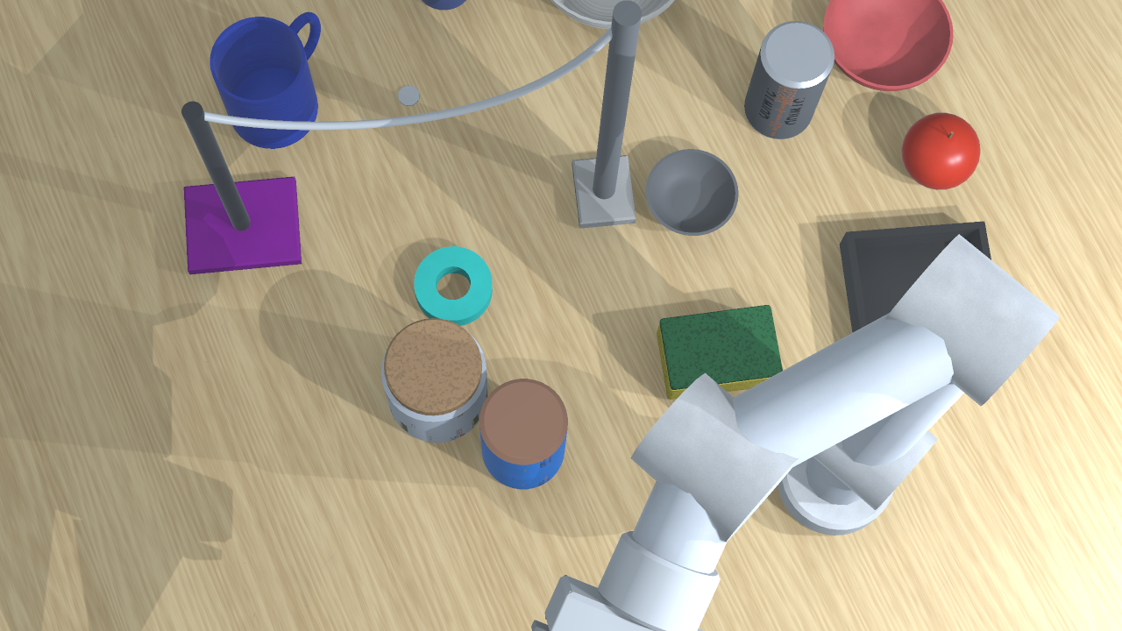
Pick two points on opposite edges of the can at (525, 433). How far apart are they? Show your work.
Real span ~ 7.1 cm
Edge pixels: (480, 433), (566, 433)
Apparent span = 566 - 480 = 86 px
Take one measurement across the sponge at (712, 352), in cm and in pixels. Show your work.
Real span ~ 10.5 cm
Edge pixels: (660, 359), (777, 344)
Apparent span = sqrt((777 - 660)**2 + (359 - 344)**2) = 118 px
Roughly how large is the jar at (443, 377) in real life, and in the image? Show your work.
Real span ~ 8.8 cm
Edge pixels: (385, 394), (486, 365)
Apparent span = sqrt((486 - 385)**2 + (394 - 365)**2) = 105 px
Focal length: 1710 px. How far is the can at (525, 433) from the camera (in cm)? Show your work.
Distance from the camera = focal length * real span / apparent span = 1710 * 7.1 / 86 = 141.2 cm
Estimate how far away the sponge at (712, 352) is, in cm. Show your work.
Distance from the camera = focal length * real span / apparent span = 1710 * 10.5 / 118 = 152.2 cm
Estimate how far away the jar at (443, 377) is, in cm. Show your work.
Distance from the camera = focal length * real span / apparent span = 1710 * 8.8 / 105 = 143.3 cm
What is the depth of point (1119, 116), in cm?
163.9
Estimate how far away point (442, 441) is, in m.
1.518
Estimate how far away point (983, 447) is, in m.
1.539
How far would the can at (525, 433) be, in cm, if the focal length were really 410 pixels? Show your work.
Distance from the camera = focal length * real span / apparent span = 410 * 7.1 / 86 = 33.8 cm
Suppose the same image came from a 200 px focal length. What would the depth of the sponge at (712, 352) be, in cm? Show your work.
Distance from the camera = focal length * real span / apparent span = 200 * 10.5 / 118 = 17.8 cm
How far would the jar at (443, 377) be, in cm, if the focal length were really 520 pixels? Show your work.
Distance from the camera = focal length * real span / apparent span = 520 * 8.8 / 105 = 43.6 cm
